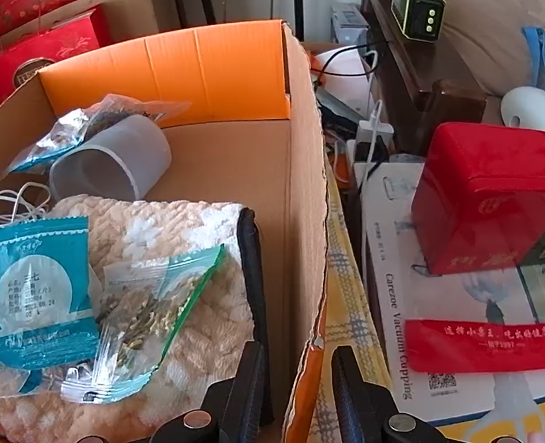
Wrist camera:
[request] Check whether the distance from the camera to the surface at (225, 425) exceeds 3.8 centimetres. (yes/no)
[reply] yes
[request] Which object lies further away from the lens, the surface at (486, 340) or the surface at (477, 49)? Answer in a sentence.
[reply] I think the surface at (477, 49).
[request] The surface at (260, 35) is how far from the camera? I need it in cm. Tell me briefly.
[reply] 24.9 centimetres from the camera.
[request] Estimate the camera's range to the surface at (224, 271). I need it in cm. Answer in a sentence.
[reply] I'd say 16.1 centimetres.
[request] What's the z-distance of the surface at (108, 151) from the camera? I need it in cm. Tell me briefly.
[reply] Around 20.2 centimetres.
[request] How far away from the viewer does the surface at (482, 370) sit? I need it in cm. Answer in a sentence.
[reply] The camera is 22.6 centimetres from the surface at (482, 370).
